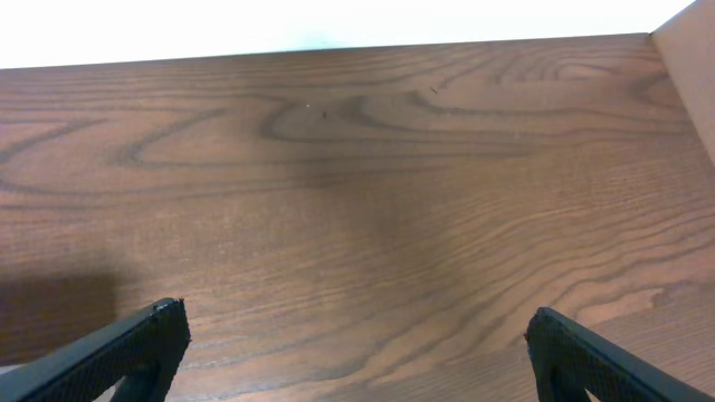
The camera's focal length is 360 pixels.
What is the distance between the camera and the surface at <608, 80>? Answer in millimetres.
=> 478 mm.
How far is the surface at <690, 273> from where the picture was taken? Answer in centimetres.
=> 41.3 cm.
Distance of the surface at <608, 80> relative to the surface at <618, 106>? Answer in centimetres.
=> 3.9 cm.
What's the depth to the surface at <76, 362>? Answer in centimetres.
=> 6.4 cm.
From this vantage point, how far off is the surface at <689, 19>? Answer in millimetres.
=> 470 mm.
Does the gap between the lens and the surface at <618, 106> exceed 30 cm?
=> Yes.
